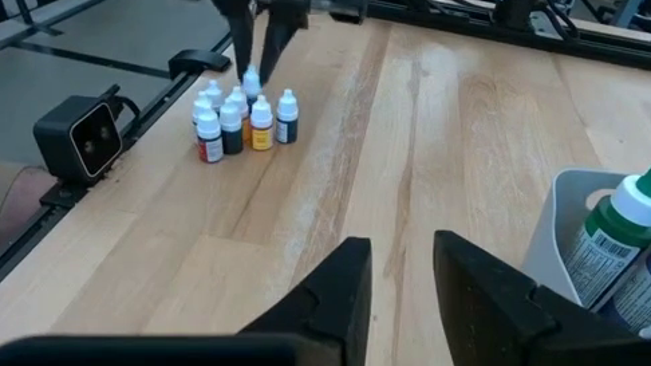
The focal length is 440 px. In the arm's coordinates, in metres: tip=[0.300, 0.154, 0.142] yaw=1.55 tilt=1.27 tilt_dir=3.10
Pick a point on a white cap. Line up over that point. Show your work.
White cap: pixel (643, 209)
Spot straight below the gripper: below the image
Error right in the image ≈ 0.144 m
Error up in the image ≈ 0.093 m
Image right, in the arm's axes = (cos(yaw), sin(yaw)) = (cos(1.55), sin(1.55)) = (0.021, 1.000)
Image up, in the arm's axes = (-sin(yaw), cos(yaw)) = (-1.000, 0.021)
Move = error right × image right + error up × image up = 0.144 × (0.021, 1.000) + 0.093 × (-1.000, 0.021) = (-0.090, 0.146) m
Goal = tip + move = (0.300, 0.154) + (-0.090, 0.146) = (0.210, 0.300) m
Length of the move = √((-0.090)² + 0.146²) = 0.172 m
Already lined up (within 0.02 m)? 0.172 ≥ 0.02, so no
